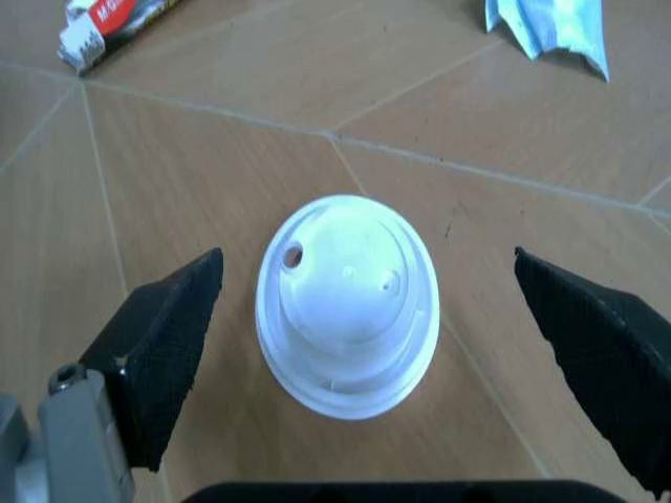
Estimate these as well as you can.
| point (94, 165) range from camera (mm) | 230 |
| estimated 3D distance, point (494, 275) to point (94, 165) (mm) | 265 |
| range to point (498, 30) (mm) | 296 |
